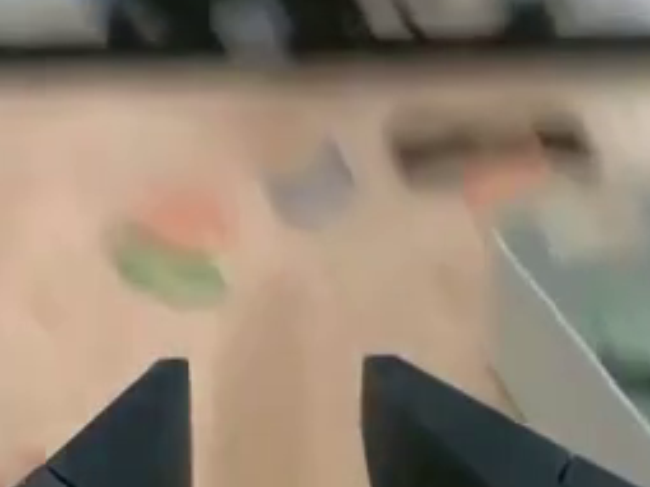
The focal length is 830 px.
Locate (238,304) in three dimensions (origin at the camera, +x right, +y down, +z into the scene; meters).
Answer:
(-0.050, 0.035, 0.466)

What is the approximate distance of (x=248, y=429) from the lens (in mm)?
397

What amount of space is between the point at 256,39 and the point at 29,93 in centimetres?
20.2

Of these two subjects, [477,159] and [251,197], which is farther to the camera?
[477,159]

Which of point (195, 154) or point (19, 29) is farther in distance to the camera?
point (19, 29)

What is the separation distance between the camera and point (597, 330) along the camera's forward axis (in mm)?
458

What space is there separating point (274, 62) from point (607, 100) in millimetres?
264

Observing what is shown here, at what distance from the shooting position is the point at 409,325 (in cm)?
45.9

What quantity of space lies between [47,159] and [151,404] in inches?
20.87

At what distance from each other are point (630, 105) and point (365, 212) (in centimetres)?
24.6

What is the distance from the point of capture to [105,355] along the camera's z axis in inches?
16.92

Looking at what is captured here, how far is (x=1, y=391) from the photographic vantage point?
1.331 feet

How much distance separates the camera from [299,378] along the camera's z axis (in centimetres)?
42.4

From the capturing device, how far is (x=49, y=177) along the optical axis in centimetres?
56.1

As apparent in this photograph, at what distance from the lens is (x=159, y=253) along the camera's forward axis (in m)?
0.499

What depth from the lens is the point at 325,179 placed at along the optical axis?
568 mm

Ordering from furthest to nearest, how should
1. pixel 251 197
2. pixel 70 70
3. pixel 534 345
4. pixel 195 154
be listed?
pixel 70 70, pixel 195 154, pixel 251 197, pixel 534 345

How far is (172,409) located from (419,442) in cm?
2.6

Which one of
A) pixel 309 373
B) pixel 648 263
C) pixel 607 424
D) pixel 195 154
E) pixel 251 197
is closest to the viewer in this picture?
pixel 607 424

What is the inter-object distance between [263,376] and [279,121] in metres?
0.261

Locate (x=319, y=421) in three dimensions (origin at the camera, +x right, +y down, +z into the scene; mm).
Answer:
(-4, 86, 402)

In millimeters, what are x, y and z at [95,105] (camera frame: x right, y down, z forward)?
(-185, -110, 642)
